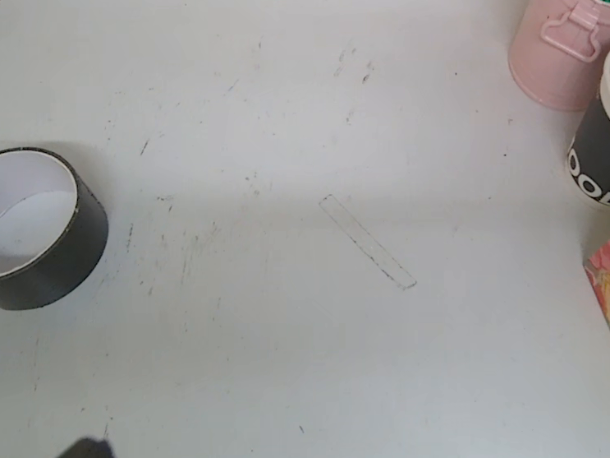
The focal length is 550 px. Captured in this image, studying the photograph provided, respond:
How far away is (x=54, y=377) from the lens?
38.0 centimetres

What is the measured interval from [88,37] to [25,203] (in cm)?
14.7

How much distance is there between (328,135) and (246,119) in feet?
0.219

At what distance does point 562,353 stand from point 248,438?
0.211 m

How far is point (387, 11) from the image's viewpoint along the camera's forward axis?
484 millimetres

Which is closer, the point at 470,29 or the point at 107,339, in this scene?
the point at 107,339

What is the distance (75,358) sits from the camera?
383 mm

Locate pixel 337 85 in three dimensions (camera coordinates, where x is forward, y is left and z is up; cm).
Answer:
(45.5, -3.0, 11.5)

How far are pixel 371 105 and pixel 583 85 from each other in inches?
6.85

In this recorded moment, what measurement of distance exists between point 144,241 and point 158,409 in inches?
4.20

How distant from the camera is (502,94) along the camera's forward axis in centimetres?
44.6

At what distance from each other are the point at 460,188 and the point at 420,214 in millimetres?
38

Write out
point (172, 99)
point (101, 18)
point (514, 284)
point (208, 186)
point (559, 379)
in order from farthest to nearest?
point (101, 18) → point (172, 99) → point (208, 186) → point (514, 284) → point (559, 379)

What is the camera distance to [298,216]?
0.412 metres

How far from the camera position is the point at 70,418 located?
1.214ft

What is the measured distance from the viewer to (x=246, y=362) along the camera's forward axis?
0.376 meters

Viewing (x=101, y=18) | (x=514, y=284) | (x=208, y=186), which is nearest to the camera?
(x=514, y=284)

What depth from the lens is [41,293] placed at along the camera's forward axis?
38.1 cm

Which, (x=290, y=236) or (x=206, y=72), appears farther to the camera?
(x=206, y=72)

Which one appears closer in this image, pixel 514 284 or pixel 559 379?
pixel 559 379

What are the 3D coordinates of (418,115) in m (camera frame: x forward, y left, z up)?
(0.440, -0.096, 0.089)

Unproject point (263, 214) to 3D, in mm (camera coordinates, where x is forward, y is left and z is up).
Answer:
(414, 27, 12)

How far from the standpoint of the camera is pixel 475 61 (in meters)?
0.460
